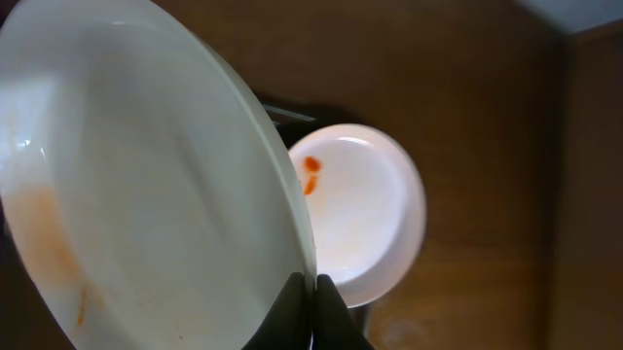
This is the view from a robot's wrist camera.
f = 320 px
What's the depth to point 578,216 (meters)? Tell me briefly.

The z-distance from the camera to point 578,216 is 0.574 m.

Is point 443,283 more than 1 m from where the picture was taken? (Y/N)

N

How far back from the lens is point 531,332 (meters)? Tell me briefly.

Point 531,332 lies at roughly 0.559 m from the camera.

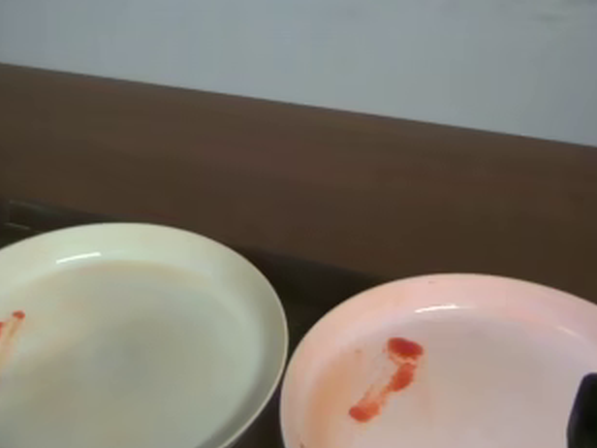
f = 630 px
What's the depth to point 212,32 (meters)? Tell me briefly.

The z-distance from the camera to point 212,32 is 0.606 m.

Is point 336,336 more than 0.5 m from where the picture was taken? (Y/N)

N

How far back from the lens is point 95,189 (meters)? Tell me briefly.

Point 95,189 lies at roughly 0.461 m from the camera.

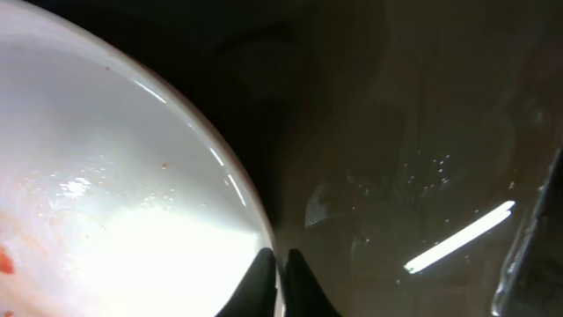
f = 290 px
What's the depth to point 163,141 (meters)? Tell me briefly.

The z-distance from the camera to point 163,141 is 0.096 m.

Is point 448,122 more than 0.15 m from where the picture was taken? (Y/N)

N

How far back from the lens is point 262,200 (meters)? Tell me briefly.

Point 262,200 lies at roughly 0.105 m from the camera.

